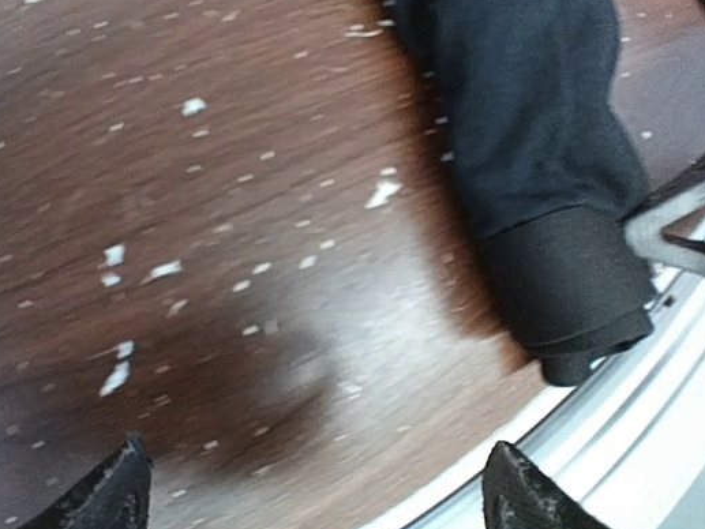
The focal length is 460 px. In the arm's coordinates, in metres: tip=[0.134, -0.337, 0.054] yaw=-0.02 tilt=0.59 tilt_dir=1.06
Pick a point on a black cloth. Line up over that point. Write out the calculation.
Black cloth: at (503, 4)
Going straight down, the gripper lands at: (274, 413)
Gap right in the image ~ 0.076 m
Gap up in the image ~ 0.138 m
Image right, in the arm's axes = (cos(yaw), sin(yaw)) = (cos(-0.02), sin(-0.02)) = (1.000, -0.020)
Image up, in the arm's axes = (-sin(yaw), cos(yaw)) = (0.020, 1.000)
Move = gap right * image right + gap up * image up = 0.076 * (1.000, -0.020) + 0.138 * (0.020, 1.000) = (0.079, 0.136) m
Goal = tip + move = (0.134, -0.337) + (0.079, 0.136) = (0.213, -0.201) m
Length of the move = sqrt(0.079**2 + 0.136**2) = 0.157 m
Lined up already (within 0.02 m)? 0.157 >= 0.02, so no
